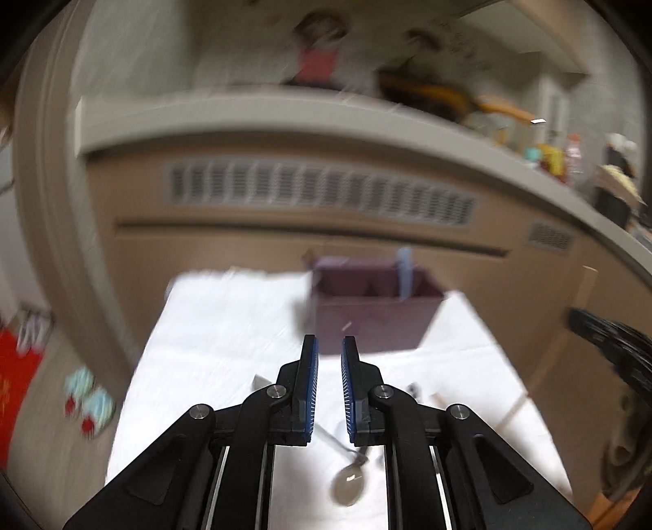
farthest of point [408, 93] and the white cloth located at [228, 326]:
point [408, 93]
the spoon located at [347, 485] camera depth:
18 cm
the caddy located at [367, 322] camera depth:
31 cm
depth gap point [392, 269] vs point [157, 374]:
11 cm
